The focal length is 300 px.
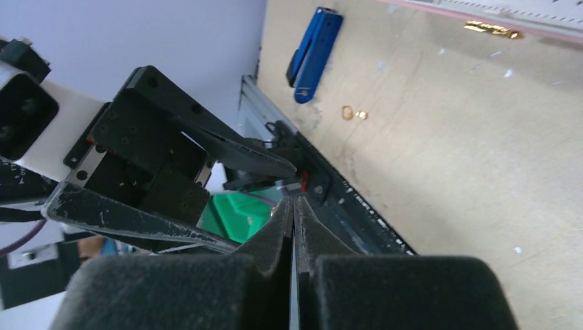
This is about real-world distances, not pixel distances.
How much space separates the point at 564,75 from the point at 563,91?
13 millimetres

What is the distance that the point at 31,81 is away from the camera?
0.160 meters

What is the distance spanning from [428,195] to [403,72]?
15.0cm

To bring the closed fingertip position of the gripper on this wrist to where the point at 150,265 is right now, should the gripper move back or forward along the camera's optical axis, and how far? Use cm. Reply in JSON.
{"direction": "back", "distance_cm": 11.6}

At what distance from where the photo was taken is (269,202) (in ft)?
2.383

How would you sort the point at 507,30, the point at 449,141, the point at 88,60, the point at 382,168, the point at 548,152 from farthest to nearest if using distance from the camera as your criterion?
the point at 88,60
the point at 382,168
the point at 449,141
the point at 548,152
the point at 507,30

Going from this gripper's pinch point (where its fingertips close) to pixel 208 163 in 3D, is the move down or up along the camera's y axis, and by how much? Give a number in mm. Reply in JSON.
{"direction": "up", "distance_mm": 21}

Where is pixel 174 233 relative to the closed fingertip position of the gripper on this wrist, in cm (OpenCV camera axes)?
(-7.3, 2.4, 3.2)

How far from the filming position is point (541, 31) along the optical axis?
0.179 meters

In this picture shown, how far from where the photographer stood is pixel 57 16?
0.493 metres

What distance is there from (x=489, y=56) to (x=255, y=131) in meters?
0.540

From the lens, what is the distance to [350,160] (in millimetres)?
463

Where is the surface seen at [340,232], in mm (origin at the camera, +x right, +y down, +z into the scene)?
(74, 106, 506)

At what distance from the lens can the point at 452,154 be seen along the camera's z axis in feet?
1.056

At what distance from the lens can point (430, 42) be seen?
1.051 feet

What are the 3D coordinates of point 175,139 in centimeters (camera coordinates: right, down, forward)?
(-9.1, -2.3, 22.3)

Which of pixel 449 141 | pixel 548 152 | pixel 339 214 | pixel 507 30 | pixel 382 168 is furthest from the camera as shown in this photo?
pixel 339 214

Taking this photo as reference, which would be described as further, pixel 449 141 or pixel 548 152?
pixel 449 141

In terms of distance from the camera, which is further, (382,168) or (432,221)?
(382,168)

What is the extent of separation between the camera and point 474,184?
1.007ft

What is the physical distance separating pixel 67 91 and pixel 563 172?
37.1 centimetres

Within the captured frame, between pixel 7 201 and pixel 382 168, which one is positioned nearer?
pixel 7 201

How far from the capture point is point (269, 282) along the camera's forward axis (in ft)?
0.145

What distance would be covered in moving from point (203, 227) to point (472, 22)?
894 mm

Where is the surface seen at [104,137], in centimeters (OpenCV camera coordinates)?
(-12.2, -2.1, 18.8)

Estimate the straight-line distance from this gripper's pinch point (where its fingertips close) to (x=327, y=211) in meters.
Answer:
0.389

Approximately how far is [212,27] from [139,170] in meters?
0.519
